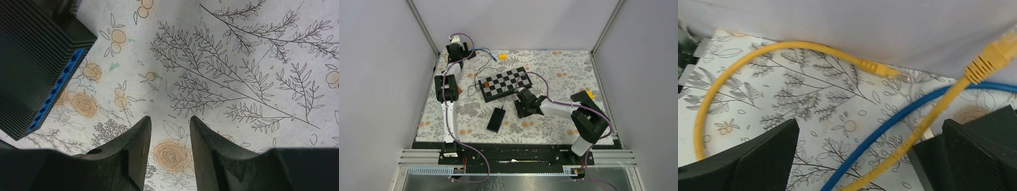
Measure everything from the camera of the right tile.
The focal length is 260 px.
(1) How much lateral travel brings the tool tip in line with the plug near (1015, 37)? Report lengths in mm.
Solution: 74 millimetres to the right.
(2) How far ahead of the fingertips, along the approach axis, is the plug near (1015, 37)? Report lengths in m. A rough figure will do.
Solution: 0.02 metres.
